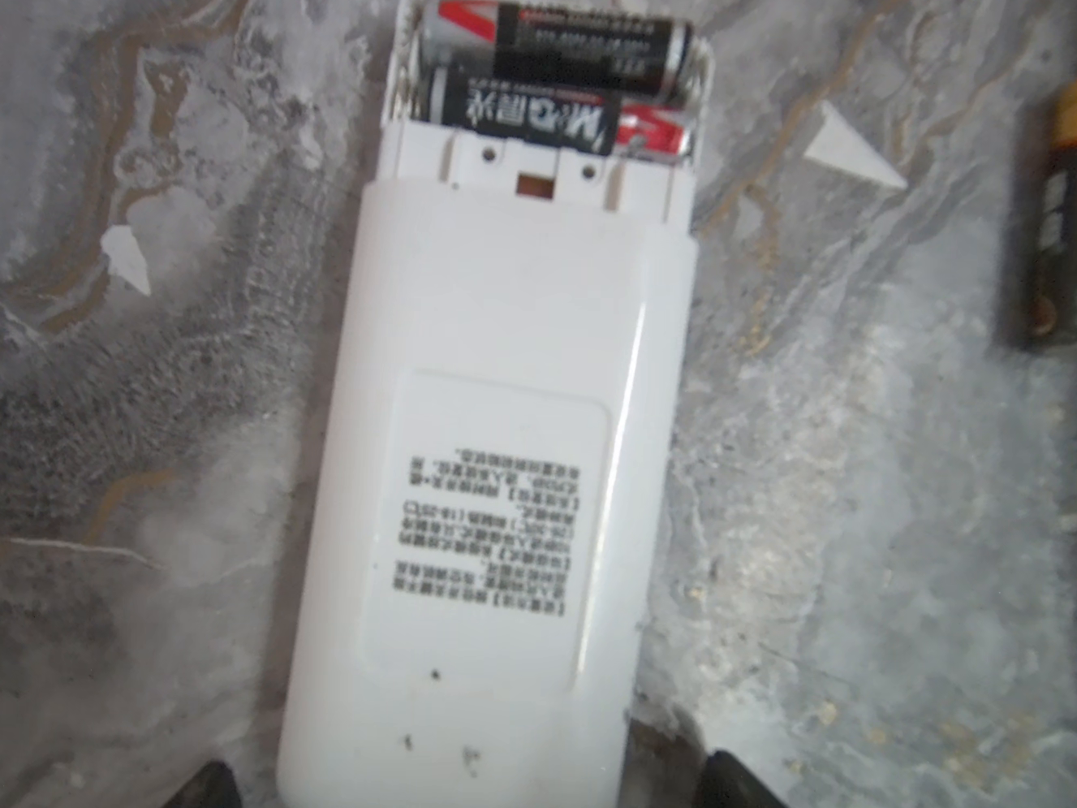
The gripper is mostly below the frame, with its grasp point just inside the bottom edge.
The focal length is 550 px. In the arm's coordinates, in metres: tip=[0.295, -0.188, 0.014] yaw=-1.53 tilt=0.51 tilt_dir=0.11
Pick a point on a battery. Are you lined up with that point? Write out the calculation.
Battery: at (519, 42)
Spot straight below the gripper: (462, 792)
Offset right in the picture ~ 0.011 m
Offset up in the picture ~ 0.114 m
Picture right, in the arm's axes = (cos(yaw), sin(yaw)) = (cos(-1.53), sin(-1.53)) = (0.041, -0.999)
Picture up, in the arm's axes = (-sin(yaw), cos(yaw)) = (0.999, 0.041)
Move = offset right * picture right + offset up * picture up = 0.011 * (0.041, -0.999) + 0.114 * (0.999, 0.041) = (0.114, -0.006) m
New position = tip + move = (0.295, -0.188) + (0.114, -0.006) = (0.409, -0.194) m
Distance to move = sqrt(0.114**2 + (-0.006)**2) = 0.114 m
Lined up (within 0.02 m)? 0.114 >= 0.02, so no
